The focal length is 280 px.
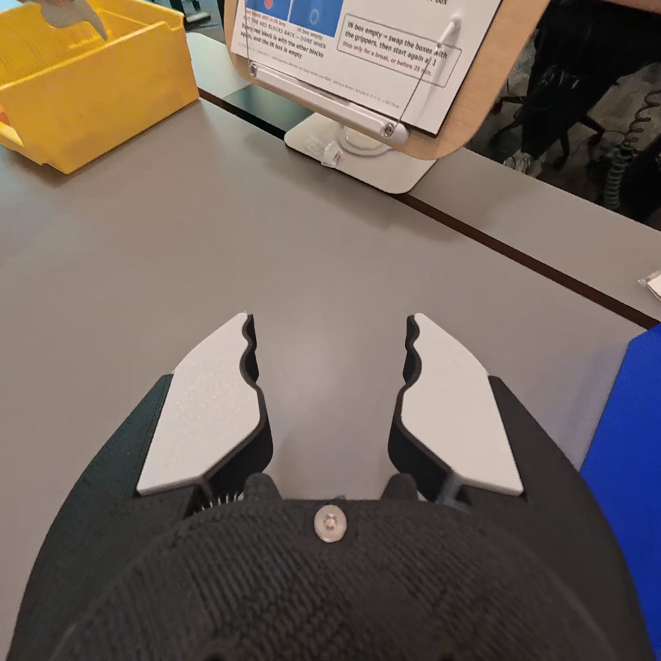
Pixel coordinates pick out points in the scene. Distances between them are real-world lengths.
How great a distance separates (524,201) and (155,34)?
0.574 metres

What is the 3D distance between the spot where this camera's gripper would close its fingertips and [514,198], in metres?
0.409

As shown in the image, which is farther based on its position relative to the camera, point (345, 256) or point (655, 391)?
point (345, 256)

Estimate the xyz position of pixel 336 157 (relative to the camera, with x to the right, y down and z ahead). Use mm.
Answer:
(9, -257, 412)

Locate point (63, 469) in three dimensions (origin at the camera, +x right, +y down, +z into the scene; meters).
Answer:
(-0.221, 0.115, 0.229)

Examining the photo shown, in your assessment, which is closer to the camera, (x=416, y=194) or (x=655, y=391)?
(x=655, y=391)

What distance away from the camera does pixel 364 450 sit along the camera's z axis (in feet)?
0.795

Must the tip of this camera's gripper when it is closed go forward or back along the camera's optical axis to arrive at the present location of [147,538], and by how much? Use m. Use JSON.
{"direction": "back", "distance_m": 0.094}

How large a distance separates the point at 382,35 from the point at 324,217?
0.587ft

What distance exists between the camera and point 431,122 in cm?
27.3

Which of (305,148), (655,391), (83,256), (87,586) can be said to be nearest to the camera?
(87,586)

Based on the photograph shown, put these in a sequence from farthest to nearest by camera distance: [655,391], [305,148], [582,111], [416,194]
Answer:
1. [582,111]
2. [305,148]
3. [416,194]
4. [655,391]

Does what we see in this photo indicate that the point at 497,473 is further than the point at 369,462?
No

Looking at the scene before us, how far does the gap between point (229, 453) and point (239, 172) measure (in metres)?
0.445

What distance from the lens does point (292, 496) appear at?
225 mm

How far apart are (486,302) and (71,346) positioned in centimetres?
44.2

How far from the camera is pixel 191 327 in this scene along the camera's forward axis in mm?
292

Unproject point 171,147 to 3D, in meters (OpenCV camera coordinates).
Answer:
(-0.247, -0.286, 0.432)

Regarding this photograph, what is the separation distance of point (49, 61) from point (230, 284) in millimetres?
531

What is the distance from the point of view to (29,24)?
41.9cm

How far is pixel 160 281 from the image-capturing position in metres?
0.317

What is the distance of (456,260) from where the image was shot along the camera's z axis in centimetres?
34.4

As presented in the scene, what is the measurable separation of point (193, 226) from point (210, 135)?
0.670 ft

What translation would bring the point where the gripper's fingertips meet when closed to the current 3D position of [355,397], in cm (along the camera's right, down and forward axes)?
(2.4, 7.1, 11.9)

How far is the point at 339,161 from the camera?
419 mm

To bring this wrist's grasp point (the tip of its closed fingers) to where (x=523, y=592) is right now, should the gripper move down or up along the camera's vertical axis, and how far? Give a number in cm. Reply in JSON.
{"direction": "down", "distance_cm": 4.7}

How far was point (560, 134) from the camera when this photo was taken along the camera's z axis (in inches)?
54.47
